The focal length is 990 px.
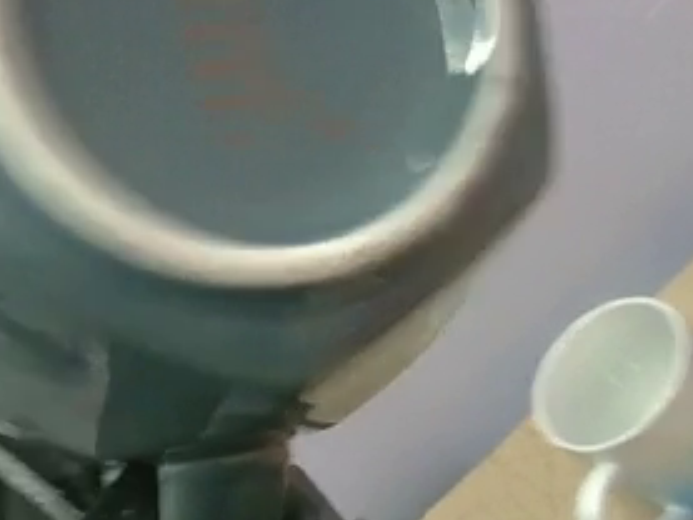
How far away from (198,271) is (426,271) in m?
0.022

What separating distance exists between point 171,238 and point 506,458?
0.600m

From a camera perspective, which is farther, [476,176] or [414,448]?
[414,448]

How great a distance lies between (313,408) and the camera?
10.4cm

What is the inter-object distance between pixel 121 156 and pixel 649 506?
52.2cm

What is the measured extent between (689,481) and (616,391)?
0.074 meters

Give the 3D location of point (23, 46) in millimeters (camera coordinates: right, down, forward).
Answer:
(-28, -19, 85)

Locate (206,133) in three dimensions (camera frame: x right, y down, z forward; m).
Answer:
(-0.013, -0.011, 0.091)

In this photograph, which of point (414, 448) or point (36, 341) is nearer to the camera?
point (36, 341)

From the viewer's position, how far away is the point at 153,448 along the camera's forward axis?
0.110 meters

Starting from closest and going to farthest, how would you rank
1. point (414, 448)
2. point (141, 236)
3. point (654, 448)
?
point (141, 236) → point (654, 448) → point (414, 448)

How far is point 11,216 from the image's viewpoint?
0.084 meters

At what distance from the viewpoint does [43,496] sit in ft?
0.675

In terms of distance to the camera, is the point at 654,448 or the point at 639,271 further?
the point at 639,271

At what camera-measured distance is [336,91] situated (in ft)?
0.313

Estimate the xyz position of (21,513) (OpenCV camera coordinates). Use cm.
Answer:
(-7.4, 5.8, 21.4)

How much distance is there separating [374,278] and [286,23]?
0.083 feet

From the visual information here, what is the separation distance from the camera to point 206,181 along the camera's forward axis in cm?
9.0

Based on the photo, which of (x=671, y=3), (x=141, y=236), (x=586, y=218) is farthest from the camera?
(x=586, y=218)

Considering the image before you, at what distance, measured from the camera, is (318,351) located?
9.3cm

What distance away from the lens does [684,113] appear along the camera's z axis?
634 mm

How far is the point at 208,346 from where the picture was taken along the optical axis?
8.9 centimetres
